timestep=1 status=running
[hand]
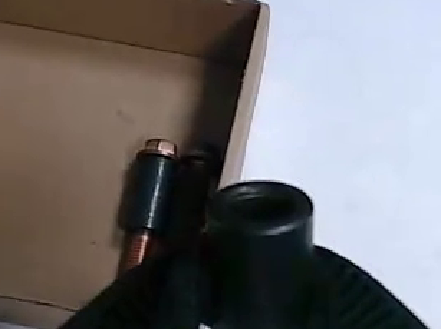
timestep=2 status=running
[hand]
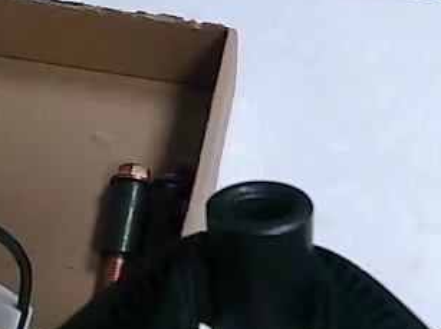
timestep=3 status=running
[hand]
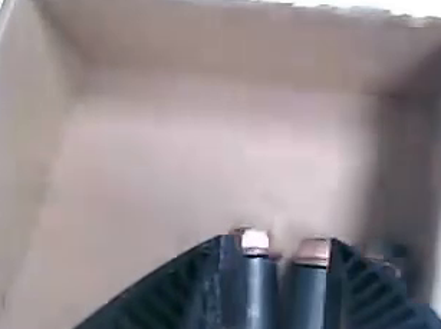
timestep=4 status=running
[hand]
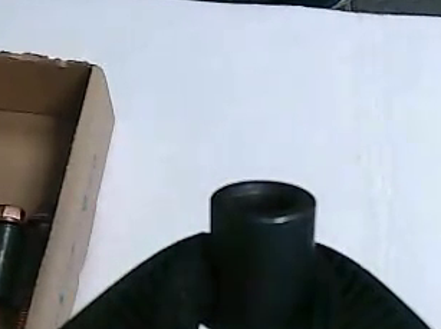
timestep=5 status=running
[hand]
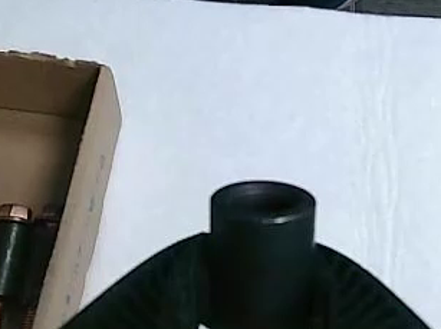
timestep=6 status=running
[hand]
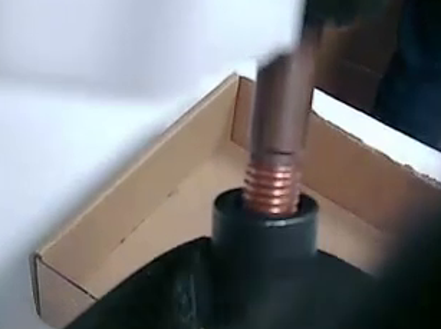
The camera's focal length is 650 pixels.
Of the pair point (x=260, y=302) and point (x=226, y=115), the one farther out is point (x=226, y=115).
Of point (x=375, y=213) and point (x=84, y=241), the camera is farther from point (x=375, y=213).
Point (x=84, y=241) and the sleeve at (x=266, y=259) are 7 in apart.
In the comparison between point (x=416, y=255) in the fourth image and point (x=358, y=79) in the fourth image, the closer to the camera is point (x=416, y=255) in the fourth image.
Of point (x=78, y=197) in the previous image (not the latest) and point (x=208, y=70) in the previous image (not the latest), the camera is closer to point (x=78, y=197) in the previous image (not the latest).
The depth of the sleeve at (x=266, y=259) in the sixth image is 5 in.
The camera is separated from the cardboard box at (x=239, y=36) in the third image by 9 in.
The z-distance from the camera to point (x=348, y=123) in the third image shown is 9 in.
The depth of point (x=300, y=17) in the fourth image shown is 15 in.
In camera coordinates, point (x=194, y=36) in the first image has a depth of 13 in.
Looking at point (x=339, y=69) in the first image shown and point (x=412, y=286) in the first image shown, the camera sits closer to point (x=412, y=286) in the first image shown.
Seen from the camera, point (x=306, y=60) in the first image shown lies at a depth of 13 in.
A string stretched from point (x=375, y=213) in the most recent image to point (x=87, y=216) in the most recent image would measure 6 in.
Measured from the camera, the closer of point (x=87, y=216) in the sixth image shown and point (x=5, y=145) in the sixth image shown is point (x=87, y=216) in the sixth image shown.
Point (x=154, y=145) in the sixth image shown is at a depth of 13 in.
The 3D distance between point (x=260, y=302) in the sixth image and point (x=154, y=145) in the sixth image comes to 8 in.
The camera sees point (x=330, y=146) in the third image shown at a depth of 9 in.
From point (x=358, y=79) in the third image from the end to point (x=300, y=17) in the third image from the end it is 2 in.
